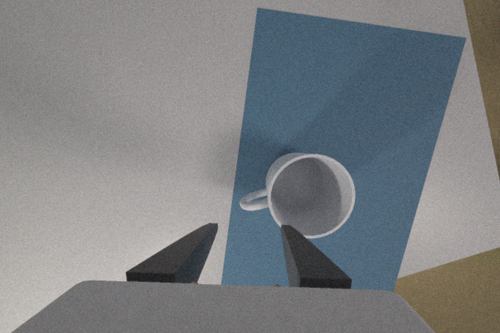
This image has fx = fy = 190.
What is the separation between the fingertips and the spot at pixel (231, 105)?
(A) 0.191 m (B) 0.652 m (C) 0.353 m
(A)
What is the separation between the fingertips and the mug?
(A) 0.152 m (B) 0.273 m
(A)
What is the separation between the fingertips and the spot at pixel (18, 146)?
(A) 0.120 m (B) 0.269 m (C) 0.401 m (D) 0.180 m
(C)
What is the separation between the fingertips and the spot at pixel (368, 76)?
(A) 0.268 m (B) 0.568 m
(A)
